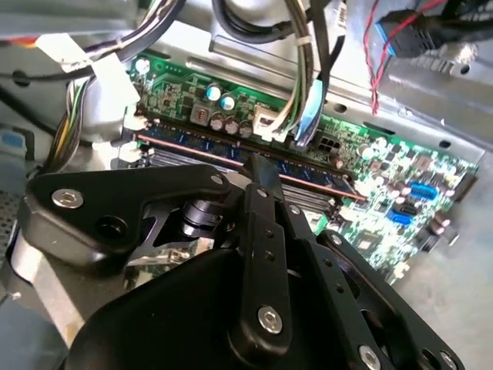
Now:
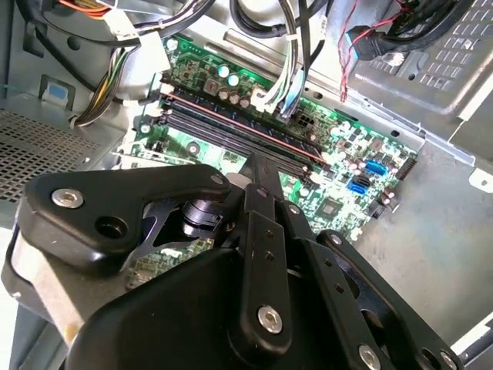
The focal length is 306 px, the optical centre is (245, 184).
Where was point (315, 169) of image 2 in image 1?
[346, 202]
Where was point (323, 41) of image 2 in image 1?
[342, 37]
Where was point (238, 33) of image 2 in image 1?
[228, 40]
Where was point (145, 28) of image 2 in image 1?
[101, 51]
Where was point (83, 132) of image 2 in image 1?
hidden
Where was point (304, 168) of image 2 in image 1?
[331, 201]
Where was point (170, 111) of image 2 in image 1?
[152, 151]
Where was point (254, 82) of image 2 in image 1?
[256, 102]
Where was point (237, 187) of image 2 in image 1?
on the gripper
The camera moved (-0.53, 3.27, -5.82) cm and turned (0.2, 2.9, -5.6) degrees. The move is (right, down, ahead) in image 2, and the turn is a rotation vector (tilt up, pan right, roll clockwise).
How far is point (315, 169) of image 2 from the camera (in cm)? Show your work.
Same point in image 1: (346, 202)
Lens distortion: small
Corrected for the turn = (346, 202) rotated by (-0.2, -2.9, 5.6) degrees = (327, 212)
Shift in y = 212 − 169 = 43 px
Pixels from centre = 212 − 184 = 28 px
Depth = (focal length × move down − pixels from centre × move ahead) ÷ shift = (306 × 3.27 − 28 × (-5.82)) ÷ 43 = (1000.62 − (-162.96)) ÷ 43 = 1163.58 ÷ 43 = 27.1 cm
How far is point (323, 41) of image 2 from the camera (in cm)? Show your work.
Same point in image 1: (342, 37)
Lens distortion: small
Corrected for the turn = (342, 37) rotated by (-0.2, -2.9, 5.6) degrees = (339, 50)
Shift in x = 339 − 323 = 16 px
Pixels from centre = 339 − 245 = 94 px
Depth = (focal length × move right − pixels from centre × move ahead) ÷ shift = (306 × (-0.53) − 94 × (-5.82)) ÷ 16 = (-162.18 − (-547.08)) ÷ 16 = 384.9 ÷ 16 = 24.1 cm
